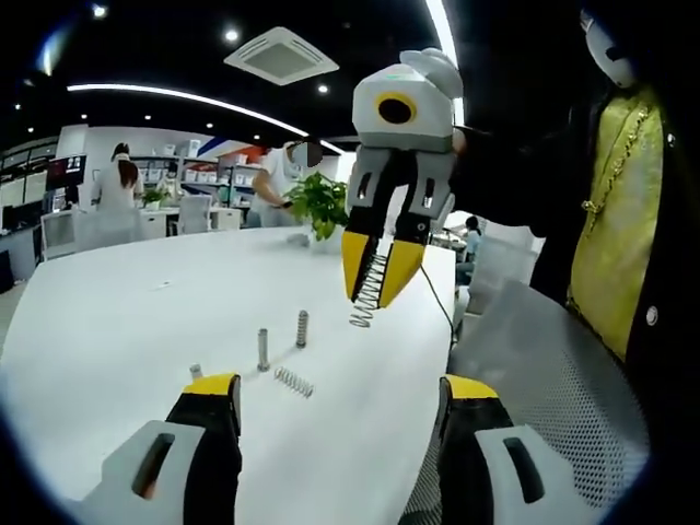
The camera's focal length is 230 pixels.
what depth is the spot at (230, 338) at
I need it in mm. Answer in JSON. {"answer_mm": 312}
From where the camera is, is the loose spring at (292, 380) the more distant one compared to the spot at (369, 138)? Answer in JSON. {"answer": true}
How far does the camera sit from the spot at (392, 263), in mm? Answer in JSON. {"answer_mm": 148}
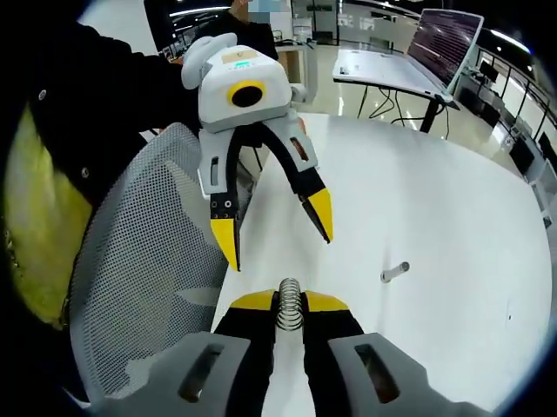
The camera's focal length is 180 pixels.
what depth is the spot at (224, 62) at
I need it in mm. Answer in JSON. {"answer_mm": 89}
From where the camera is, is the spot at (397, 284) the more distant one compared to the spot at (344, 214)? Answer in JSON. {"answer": false}
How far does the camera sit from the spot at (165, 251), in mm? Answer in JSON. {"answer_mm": 197}
